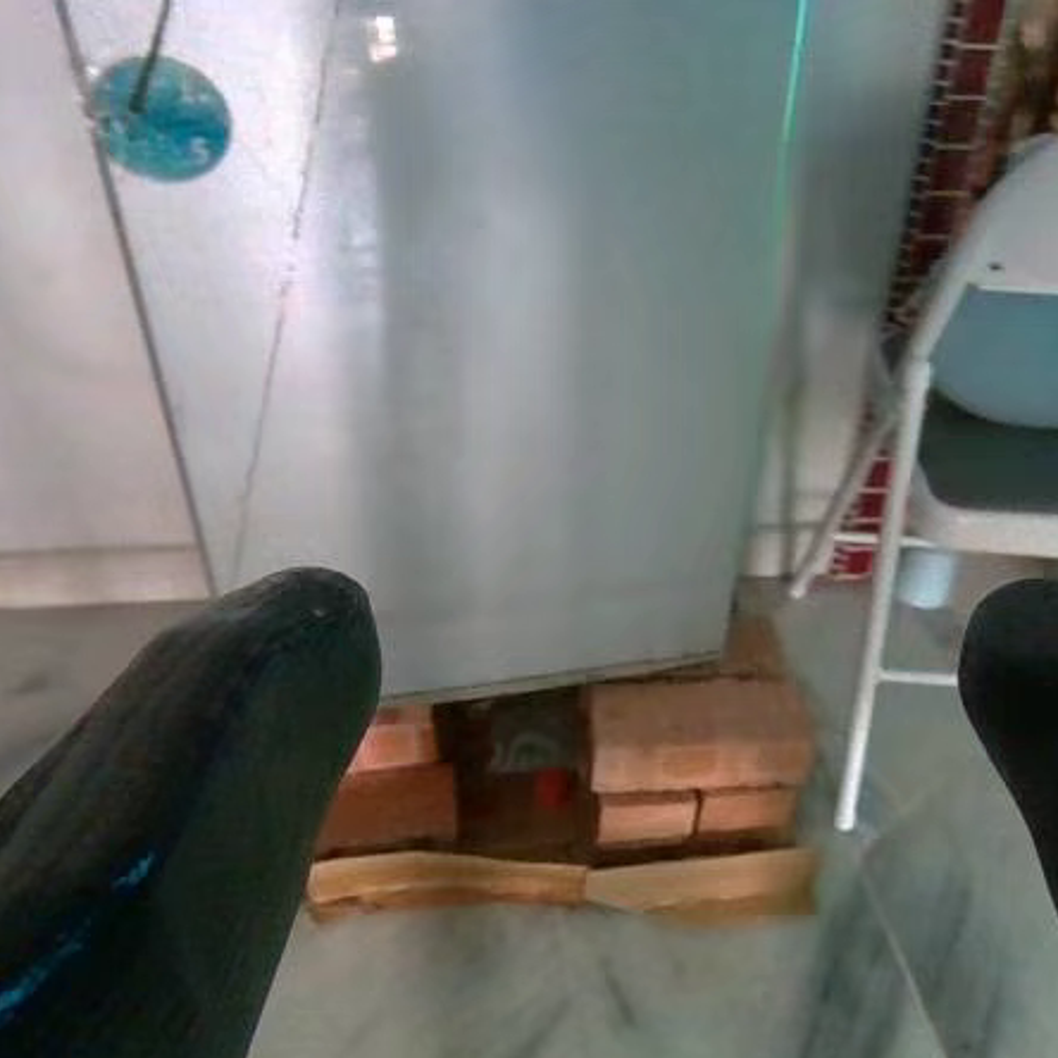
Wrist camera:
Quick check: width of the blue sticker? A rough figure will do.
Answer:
about 0.08 m
